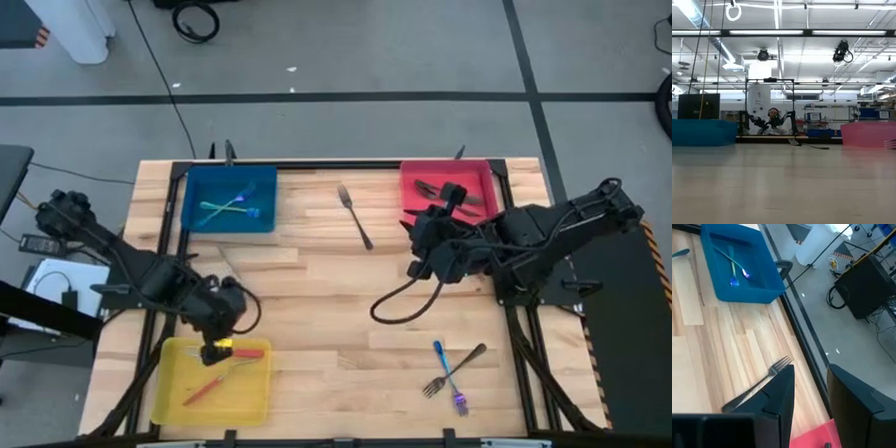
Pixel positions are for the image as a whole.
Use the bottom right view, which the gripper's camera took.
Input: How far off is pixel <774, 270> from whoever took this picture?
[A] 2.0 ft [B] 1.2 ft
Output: [A]
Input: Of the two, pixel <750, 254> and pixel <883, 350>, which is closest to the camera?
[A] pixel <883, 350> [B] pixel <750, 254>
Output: [B]
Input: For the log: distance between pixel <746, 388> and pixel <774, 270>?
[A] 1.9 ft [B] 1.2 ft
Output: [B]
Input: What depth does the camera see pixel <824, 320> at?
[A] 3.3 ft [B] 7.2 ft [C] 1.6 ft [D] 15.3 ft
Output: [B]
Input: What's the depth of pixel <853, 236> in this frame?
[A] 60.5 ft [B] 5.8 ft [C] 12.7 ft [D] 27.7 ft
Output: [C]
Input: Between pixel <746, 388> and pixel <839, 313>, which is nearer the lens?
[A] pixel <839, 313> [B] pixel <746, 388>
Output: [B]
